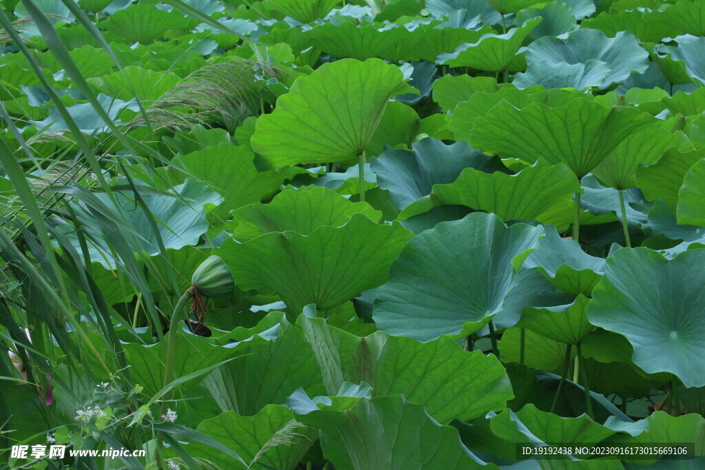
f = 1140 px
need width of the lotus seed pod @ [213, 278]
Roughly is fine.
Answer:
Probably around 0.1 meters.
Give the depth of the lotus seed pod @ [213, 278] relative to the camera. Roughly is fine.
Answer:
Estimated at 2.4 meters.
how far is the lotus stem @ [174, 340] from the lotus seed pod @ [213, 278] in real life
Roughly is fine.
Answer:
It's about 0.3 meters.
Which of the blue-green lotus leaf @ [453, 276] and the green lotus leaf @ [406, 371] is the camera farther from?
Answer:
The blue-green lotus leaf is further.
